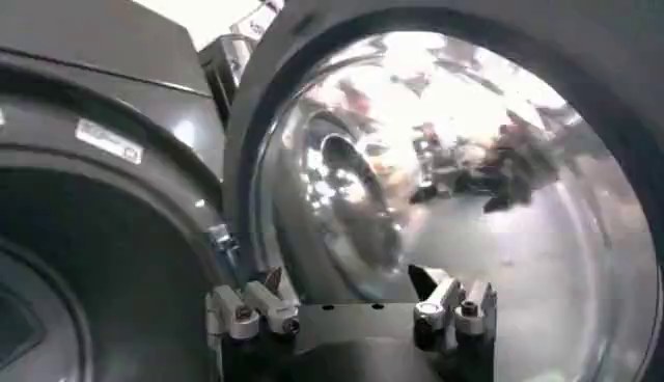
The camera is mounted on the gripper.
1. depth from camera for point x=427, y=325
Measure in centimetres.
13.0 cm.
